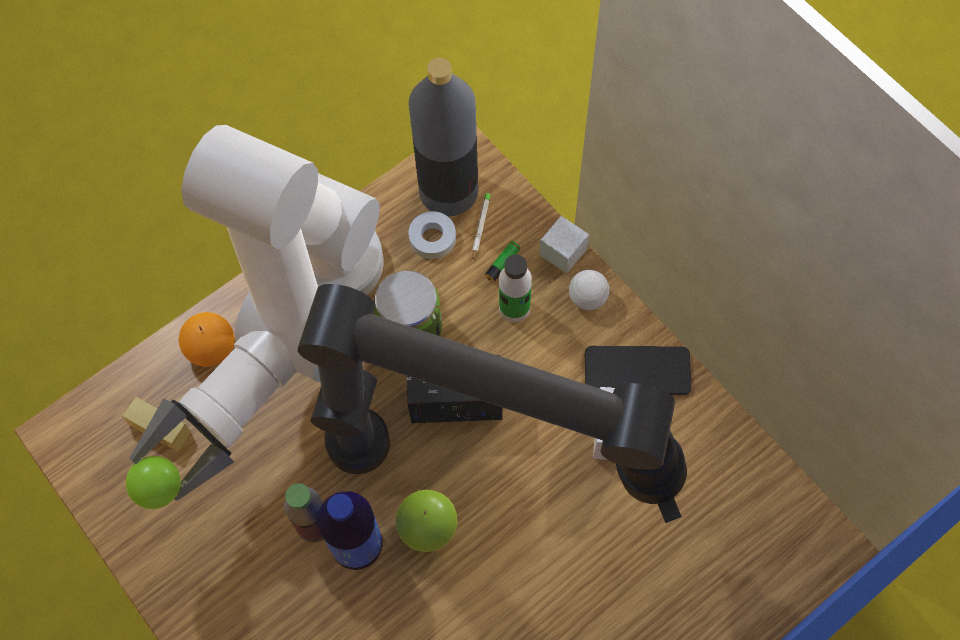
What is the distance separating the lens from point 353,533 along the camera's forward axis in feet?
4.92

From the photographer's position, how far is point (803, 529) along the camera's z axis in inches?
64.71

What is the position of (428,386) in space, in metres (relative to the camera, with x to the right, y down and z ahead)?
(-0.068, 0.087, 1.646)

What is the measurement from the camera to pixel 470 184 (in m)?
1.78

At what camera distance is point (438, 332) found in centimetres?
173.3

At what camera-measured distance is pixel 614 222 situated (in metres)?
2.43

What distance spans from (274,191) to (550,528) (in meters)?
0.60

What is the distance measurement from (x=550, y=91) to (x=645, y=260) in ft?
2.13

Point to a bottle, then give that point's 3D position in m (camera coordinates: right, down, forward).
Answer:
(515, 289), at (0.047, -0.041, 1.673)

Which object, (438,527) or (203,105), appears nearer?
(438,527)

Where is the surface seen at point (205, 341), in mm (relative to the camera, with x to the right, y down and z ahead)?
(-371, 29, 1691)

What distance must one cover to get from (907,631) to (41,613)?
1670mm

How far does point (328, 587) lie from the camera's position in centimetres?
162.2

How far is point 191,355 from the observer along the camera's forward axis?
1.70 meters

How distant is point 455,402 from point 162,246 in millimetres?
1322

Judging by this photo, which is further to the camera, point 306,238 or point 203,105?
point 203,105

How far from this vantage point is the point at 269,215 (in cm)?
136.1

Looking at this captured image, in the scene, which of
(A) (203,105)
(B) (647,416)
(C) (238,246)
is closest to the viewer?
(B) (647,416)
